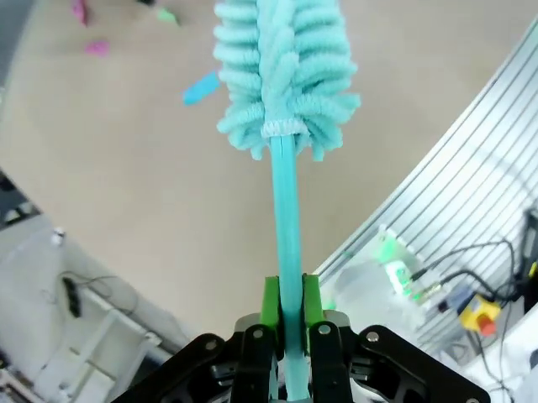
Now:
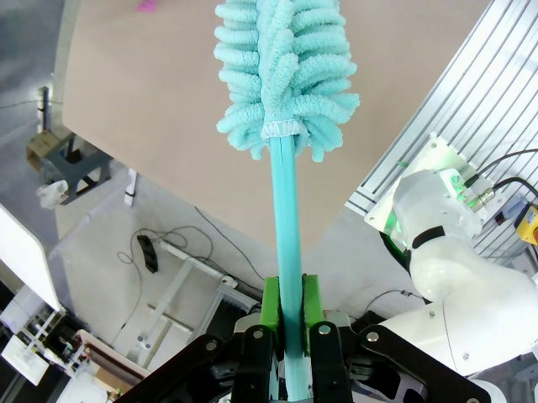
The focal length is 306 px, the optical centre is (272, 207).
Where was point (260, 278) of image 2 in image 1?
[184, 337]
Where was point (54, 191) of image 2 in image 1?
out of view
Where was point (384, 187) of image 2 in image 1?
[325, 275]
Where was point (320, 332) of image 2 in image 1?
on the gripper
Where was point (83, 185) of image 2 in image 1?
[14, 216]
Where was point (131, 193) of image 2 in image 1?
[60, 233]
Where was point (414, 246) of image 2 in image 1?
hidden
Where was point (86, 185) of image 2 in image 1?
[17, 215]
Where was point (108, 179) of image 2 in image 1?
[39, 214]
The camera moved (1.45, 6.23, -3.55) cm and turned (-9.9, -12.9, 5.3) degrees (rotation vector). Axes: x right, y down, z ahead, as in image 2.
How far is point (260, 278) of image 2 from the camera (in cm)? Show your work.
Same point in image 1: (184, 337)
Lens distortion: too large to triangulate
Depth by eye ≈ 196.1 cm
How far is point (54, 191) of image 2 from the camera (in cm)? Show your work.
Same point in image 1: out of view, so can't triangulate
Depth by eye ≈ 133.6 cm
